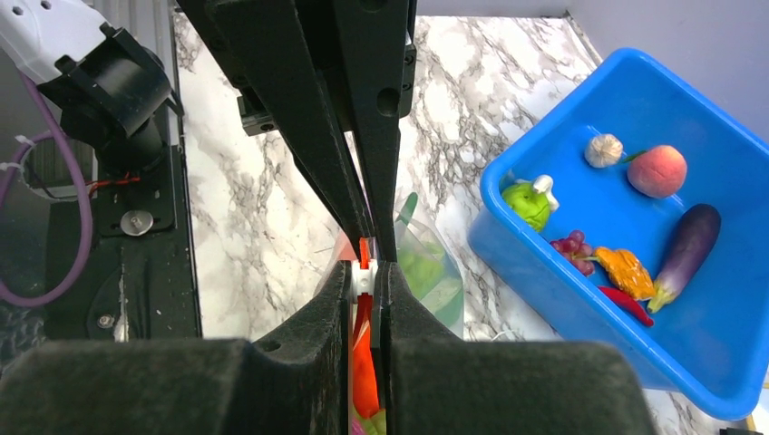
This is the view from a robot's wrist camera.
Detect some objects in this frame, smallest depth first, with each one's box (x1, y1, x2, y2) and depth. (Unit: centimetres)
blue plastic bin: [469, 49, 769, 420], 40.3 cm
green toy vegetable: [501, 175, 559, 232], 45.0 cm
purple grape bunch: [550, 229, 596, 276], 47.1 cm
red chili pepper: [598, 285, 654, 327], 47.5 cm
purple eggplant: [647, 204, 721, 314], 52.2 cm
peach: [628, 145, 687, 198], 53.9 cm
garlic bulb: [584, 134, 623, 168], 56.1 cm

